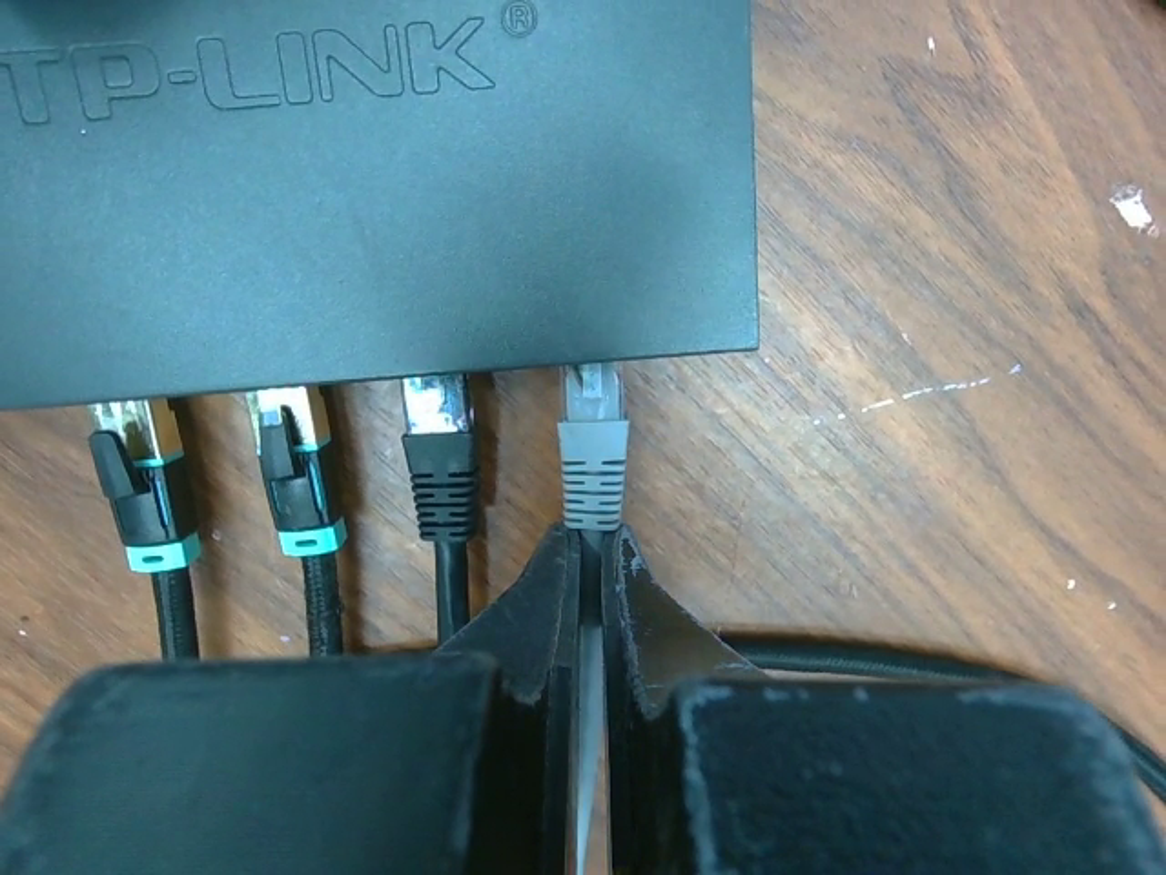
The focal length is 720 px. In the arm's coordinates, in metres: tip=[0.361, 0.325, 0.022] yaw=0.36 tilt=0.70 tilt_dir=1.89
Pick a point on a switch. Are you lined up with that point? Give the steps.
Switch: at (367, 203)
Going straight down, the gripper lands at: (590, 528)
Error right in the picture ≈ -0.037 m
Error up in the picture ≈ 0.062 m
Picture right, in the arm's axes = (cos(yaw), sin(yaw)) = (cos(0.36), sin(0.36)) = (0.936, 0.352)
Picture up, in the arm's axes = (-sin(yaw), cos(yaw)) = (-0.352, 0.936)
Move = error right × picture right + error up × picture up = -0.037 × (0.936, 0.352) + 0.062 × (-0.352, 0.936) = (-0.056, 0.045) m
Goal = tip + move = (0.361, 0.325) + (-0.056, 0.045) = (0.305, 0.370) m
Length of the move = √((-0.056)² + 0.045²) = 0.072 m
Lined up (within 0.02 m)? 0.072 ≥ 0.02, so no
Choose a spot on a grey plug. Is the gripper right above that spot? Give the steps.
Grey plug: at (593, 447)
Going straight down, the gripper lands at: (590, 528)
Error right in the picture ≈ -0.001 m
Error up in the picture ≈ 0.021 m
Picture right, in the arm's axes = (cos(yaw), sin(yaw)) = (cos(0.36), sin(0.36)) = (0.936, 0.352)
Picture up, in the arm's axes = (-sin(yaw), cos(yaw)) = (-0.352, 0.936)
Move = error right × picture right + error up × picture up = -0.001 × (0.936, 0.352) + 0.021 × (-0.352, 0.936) = (-0.008, 0.019) m
Goal = tip + move = (0.361, 0.325) + (-0.008, 0.019) = (0.353, 0.344) m
Length of the move = √((-0.008)² + 0.019²) = 0.021 m
Lined up (within 0.02 m)? 0.021 ≥ 0.02, so no
